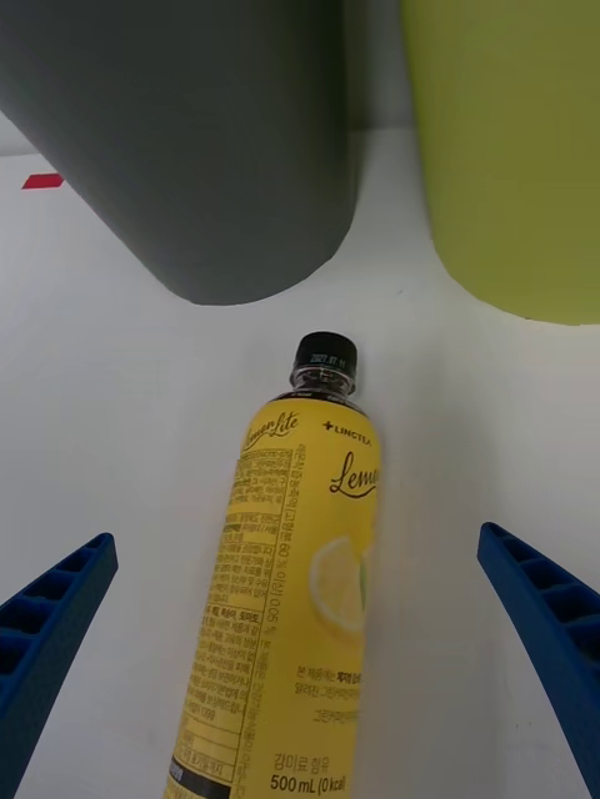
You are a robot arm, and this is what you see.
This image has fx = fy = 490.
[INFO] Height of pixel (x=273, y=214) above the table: 6.0 centimeters
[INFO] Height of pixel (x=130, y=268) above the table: 0.0 centimeters
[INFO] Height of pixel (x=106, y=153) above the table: 12.4 centimeters
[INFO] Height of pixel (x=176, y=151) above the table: 11.6 centimeters
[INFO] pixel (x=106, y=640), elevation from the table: 0.0 centimeters
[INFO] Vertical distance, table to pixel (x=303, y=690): 5.9 centimeters
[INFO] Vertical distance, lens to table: 23.8 centimeters
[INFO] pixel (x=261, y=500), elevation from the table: 6.3 centimeters
